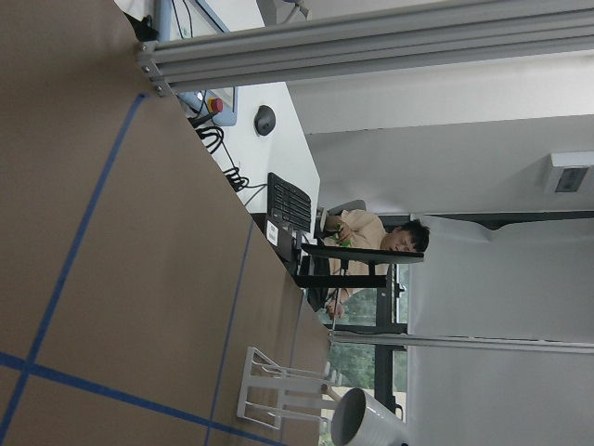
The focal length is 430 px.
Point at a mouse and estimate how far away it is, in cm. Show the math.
Position in the image: (264, 121)
Opposite edges: (264, 105), (264, 135)
Size in the image = 135 − 105 = 30 px
Real size ≈ 8.6 cm
Depth = focal length × real size ÷ size in the image = 430 × 8.6 ÷ 30 = 123.3 cm
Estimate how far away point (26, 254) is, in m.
0.397
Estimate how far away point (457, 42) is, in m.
0.465
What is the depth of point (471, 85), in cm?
239.9
